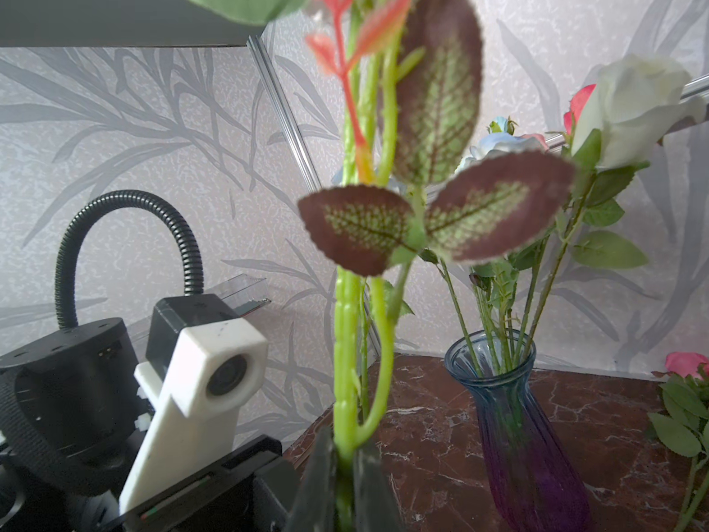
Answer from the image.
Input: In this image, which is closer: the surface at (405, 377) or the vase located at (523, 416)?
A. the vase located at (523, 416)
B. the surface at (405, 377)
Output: A. the vase located at (523, 416)
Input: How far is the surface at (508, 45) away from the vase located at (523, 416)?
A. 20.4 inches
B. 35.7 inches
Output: A. 20.4 inches
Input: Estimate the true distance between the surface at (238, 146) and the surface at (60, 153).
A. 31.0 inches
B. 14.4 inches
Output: B. 14.4 inches
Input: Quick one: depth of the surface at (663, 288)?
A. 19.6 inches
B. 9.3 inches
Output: A. 19.6 inches
